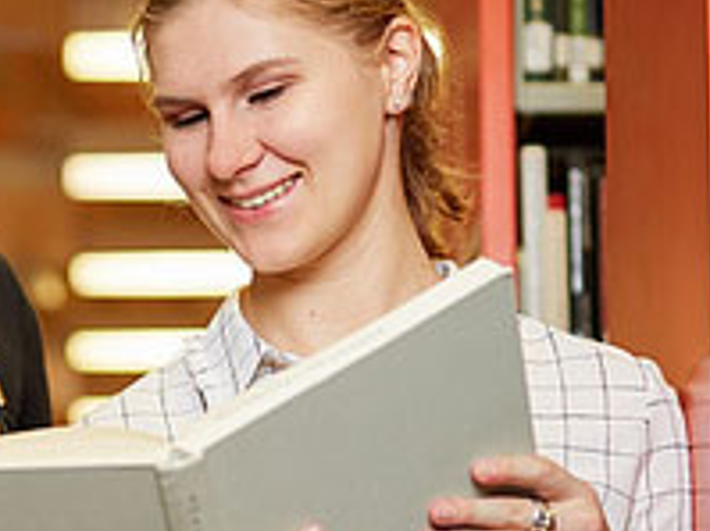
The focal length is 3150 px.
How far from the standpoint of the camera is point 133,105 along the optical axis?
1026cm

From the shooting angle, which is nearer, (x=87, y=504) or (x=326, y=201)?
(x=87, y=504)

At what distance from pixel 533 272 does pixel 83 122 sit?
753 cm

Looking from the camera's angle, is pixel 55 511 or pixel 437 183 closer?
pixel 55 511

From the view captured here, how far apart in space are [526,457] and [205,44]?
0.34m

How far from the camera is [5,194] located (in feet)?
38.0

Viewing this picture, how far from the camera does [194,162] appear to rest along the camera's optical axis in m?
1.86

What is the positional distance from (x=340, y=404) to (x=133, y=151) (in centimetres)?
947

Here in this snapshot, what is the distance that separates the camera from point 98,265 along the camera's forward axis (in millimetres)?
12811

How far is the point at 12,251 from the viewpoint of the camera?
486 inches

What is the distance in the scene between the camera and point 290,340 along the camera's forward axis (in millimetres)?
1933

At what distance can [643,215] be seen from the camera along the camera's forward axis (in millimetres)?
2456

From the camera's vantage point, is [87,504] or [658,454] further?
[658,454]

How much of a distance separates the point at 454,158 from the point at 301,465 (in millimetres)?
532

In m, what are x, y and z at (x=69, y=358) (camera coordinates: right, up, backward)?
(-1.38, -0.45, -15.29)

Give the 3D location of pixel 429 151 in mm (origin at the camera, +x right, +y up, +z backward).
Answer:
(46, 72, -2007)

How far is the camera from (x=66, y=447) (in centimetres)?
160

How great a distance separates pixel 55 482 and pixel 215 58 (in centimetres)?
39

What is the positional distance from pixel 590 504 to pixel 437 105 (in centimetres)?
39

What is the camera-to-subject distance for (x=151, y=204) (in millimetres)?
11851

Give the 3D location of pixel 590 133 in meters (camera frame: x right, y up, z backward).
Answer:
(0.26, 0.14, -3.53)
